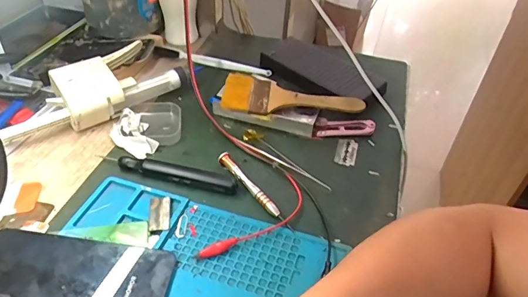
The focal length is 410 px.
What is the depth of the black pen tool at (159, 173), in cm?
41.8
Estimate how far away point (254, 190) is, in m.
0.402
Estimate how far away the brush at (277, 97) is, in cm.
48.3
